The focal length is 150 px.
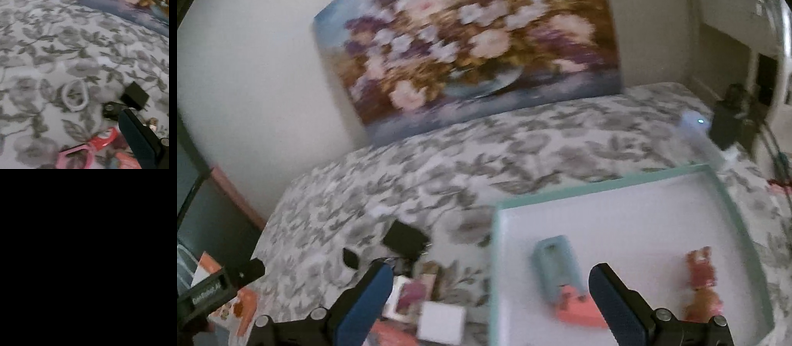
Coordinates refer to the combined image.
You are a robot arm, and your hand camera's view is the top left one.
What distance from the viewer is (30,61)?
0.308 m

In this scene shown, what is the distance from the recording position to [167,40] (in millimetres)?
447

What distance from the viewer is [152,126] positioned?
0.266 meters

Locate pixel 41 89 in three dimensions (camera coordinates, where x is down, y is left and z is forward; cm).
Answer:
(1.1, 8.3, 28.1)

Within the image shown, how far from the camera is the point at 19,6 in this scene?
0.403m

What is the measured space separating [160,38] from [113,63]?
233 millimetres

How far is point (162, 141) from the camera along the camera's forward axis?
0.077 meters

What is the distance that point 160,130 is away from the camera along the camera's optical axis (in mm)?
286

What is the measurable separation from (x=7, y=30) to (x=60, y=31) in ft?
0.471

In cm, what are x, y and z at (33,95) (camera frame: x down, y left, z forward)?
(2.2, 9.5, 27.2)

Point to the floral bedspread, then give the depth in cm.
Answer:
(11, 50), 31.0 cm

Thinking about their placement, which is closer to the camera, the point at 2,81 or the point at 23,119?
the point at 23,119

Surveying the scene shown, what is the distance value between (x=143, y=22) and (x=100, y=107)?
337 millimetres

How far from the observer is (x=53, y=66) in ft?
0.997

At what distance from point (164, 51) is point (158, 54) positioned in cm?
3.9

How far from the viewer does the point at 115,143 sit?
0.248 meters

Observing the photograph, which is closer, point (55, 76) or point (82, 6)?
point (55, 76)

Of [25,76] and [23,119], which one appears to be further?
[25,76]
